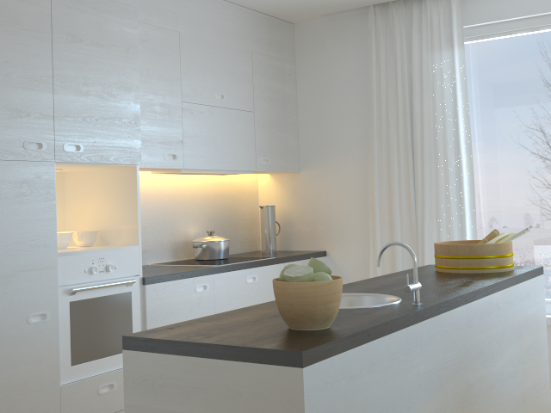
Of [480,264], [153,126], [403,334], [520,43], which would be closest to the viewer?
[403,334]

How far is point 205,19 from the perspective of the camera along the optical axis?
4889 millimetres

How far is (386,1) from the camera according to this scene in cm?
530

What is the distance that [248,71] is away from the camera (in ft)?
17.4

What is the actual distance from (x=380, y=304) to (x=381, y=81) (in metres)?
2.80

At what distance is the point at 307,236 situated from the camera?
5.82 metres

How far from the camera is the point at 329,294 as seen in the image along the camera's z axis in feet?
7.10

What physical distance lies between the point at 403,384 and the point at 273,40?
3.68 m

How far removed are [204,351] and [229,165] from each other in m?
3.09

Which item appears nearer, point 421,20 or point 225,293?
point 225,293

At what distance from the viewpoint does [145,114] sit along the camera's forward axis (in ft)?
14.4

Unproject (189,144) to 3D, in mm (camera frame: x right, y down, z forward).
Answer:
(-534, -389, 4716)

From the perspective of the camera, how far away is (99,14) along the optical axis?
381 cm

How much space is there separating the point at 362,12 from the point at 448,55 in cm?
76

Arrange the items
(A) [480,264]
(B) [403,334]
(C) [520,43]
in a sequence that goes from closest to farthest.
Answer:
(B) [403,334] < (A) [480,264] < (C) [520,43]

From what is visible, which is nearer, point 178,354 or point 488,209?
point 178,354

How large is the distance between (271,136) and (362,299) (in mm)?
2716

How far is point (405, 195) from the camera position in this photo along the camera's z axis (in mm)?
5314

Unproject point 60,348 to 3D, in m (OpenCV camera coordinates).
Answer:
(-1.01, 0.66, 3.57)

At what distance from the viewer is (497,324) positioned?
3.22 m

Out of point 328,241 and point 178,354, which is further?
point 328,241

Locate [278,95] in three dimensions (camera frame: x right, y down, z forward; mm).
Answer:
(22, -821, 5616)

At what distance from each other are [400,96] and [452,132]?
0.44 m
